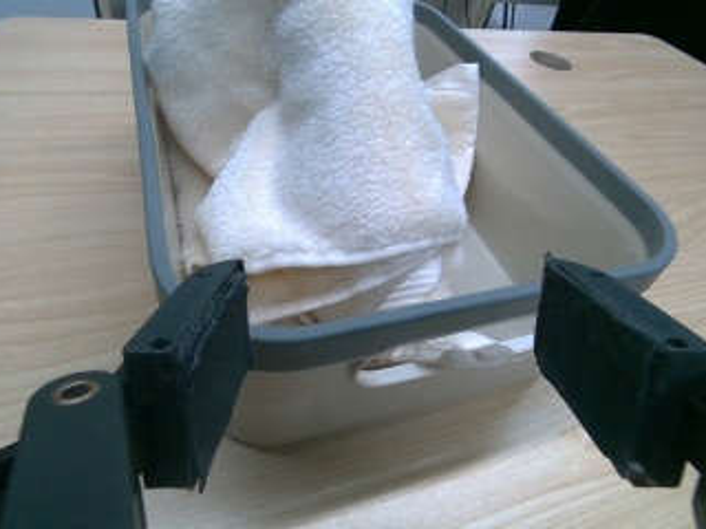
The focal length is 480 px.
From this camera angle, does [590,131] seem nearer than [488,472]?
No

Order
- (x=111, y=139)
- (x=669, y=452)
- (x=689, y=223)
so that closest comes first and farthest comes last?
(x=669, y=452)
(x=111, y=139)
(x=689, y=223)

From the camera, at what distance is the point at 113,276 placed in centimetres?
23.8

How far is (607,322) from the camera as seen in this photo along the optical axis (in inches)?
3.12

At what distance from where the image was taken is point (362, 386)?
0.527 feet

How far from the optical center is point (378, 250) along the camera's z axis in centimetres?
16.5

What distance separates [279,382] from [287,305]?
0.038m

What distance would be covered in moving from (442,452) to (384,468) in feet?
0.086

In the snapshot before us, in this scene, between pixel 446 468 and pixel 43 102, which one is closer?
pixel 446 468

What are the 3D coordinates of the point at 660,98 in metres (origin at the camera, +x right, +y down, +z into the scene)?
(0.333, -0.180, 0.520)

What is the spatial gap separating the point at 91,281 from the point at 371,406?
0.152 m

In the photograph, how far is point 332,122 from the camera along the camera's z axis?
0.171 m

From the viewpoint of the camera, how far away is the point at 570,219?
234 mm

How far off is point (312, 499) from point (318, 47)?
17.0 centimetres

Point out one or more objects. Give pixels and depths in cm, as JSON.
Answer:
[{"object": "towels", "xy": [340, 133], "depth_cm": 16.9}]

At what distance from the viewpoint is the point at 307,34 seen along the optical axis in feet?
0.587

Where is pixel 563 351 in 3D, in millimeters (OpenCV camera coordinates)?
(41, 17, 93)

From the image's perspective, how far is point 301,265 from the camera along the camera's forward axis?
16.6 centimetres
